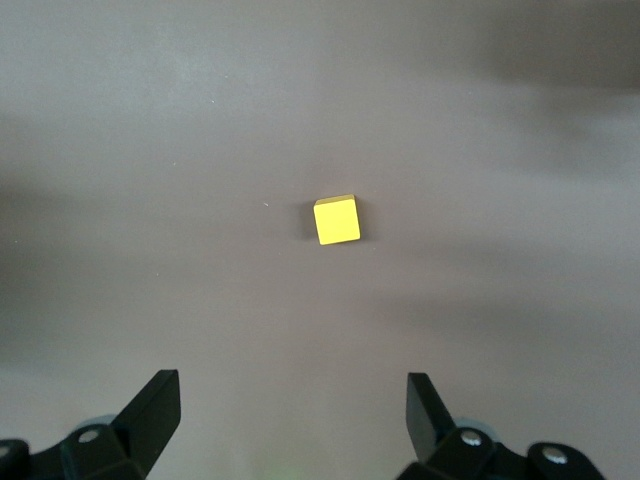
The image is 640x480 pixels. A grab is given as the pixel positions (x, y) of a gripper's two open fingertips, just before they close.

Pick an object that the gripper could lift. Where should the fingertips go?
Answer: [[310, 221], [365, 212]]

